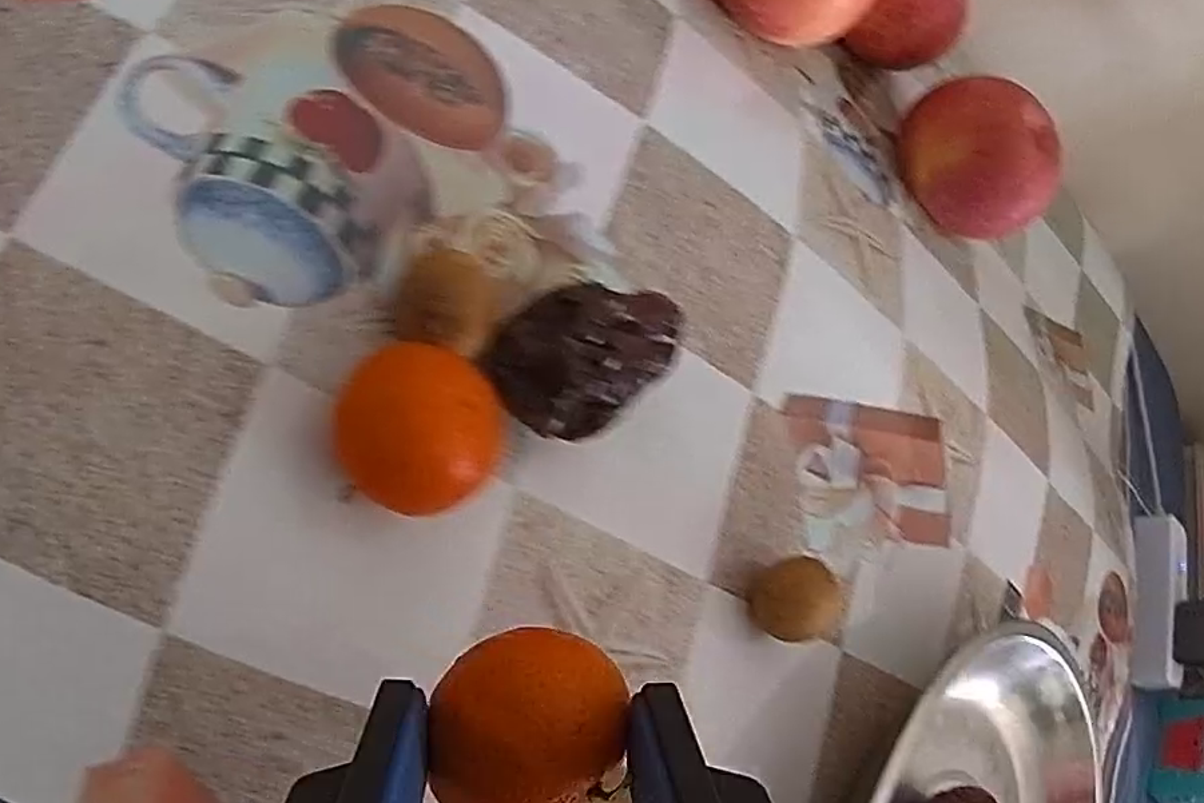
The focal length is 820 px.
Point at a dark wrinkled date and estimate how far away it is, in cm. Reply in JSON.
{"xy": [573, 352], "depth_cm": 17.2}
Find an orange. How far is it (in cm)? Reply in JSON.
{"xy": [418, 418], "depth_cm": 15.5}
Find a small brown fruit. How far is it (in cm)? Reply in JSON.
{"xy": [797, 593], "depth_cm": 21.6}
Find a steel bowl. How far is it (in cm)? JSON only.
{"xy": [1005, 714], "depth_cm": 29.6}
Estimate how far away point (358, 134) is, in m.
0.18
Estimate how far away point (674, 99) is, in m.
0.24
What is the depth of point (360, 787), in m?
0.09
